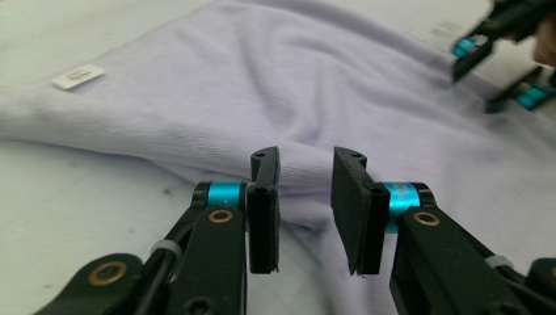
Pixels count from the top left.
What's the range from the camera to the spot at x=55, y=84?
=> About 194 millimetres.
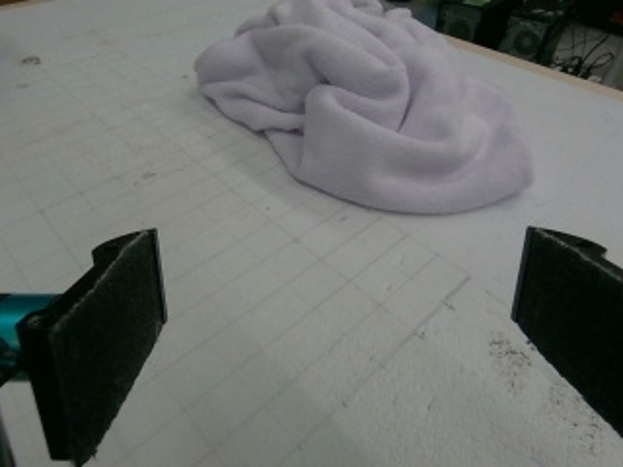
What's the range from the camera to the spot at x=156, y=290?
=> About 95 millimetres.
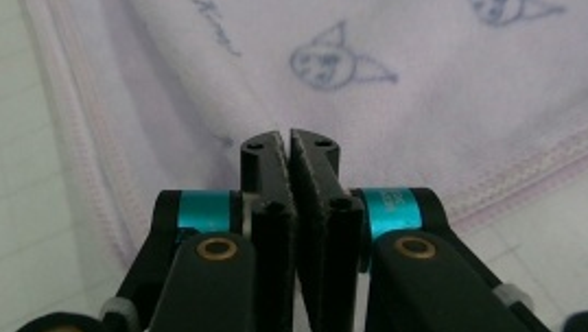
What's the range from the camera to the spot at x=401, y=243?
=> About 74 millimetres.
